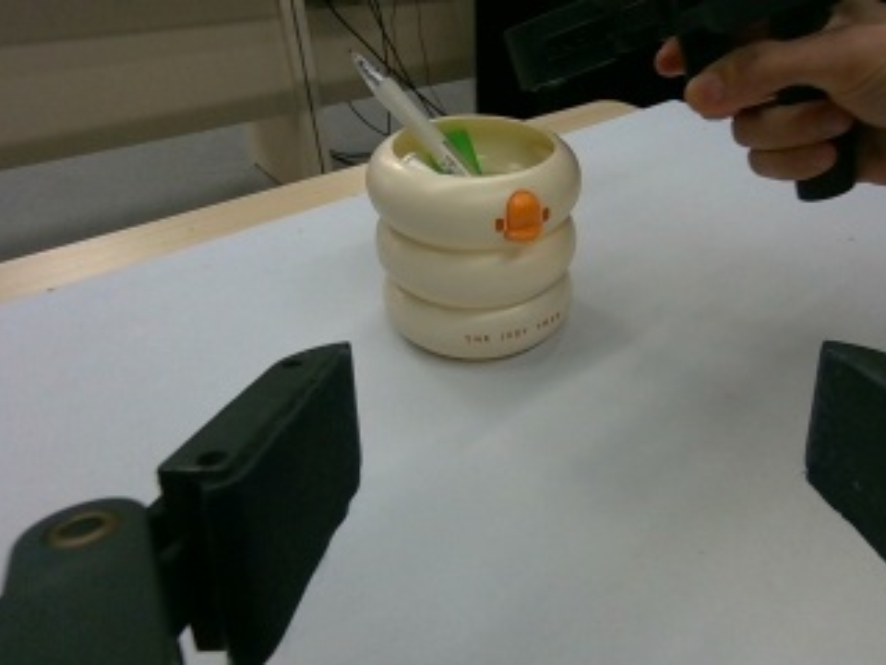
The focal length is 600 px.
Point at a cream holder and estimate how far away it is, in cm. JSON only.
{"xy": [477, 234], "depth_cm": 25.7}
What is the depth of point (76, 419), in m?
0.269
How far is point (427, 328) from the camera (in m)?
0.295
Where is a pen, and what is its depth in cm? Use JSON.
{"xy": [389, 92], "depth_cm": 27.6}
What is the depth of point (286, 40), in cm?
155.3
